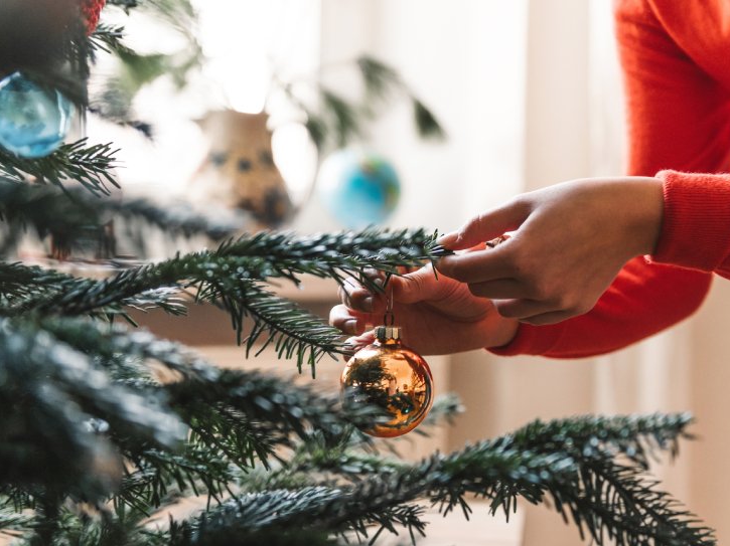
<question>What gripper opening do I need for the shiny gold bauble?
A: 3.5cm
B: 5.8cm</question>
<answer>B</answer>
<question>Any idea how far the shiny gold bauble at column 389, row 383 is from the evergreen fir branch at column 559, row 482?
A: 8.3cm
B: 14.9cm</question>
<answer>B</answer>
